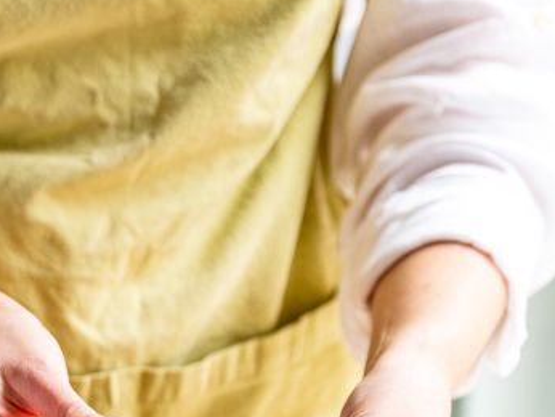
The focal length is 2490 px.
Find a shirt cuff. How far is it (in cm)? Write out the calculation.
Location: (446, 220)
Edge pixels: (345, 263), (544, 233)
Apparent size = √((544 - 345)² + (263 - 233)²) = 201 px
Real size ≈ 11.0 cm
Distance from the camera = focal length · real size / apparent size = 2490 · 11.0 / 201 = 136.3 cm
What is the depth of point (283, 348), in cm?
146.8
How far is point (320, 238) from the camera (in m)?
1.502
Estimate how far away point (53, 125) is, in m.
1.386
